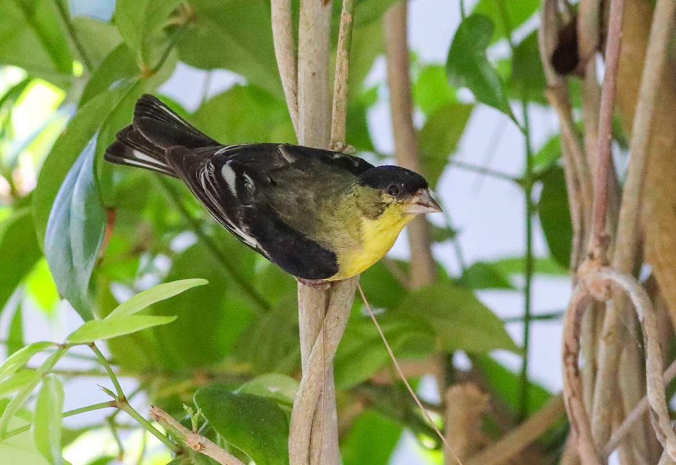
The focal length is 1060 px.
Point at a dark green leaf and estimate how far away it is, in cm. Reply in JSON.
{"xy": [75, 233], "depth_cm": 27.7}
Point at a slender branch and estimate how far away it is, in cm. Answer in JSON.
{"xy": [213, 247], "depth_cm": 39.0}
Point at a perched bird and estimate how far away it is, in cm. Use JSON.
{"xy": [280, 194], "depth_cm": 31.5}
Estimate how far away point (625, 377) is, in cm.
32.5
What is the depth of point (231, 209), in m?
0.311
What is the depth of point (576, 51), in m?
0.341
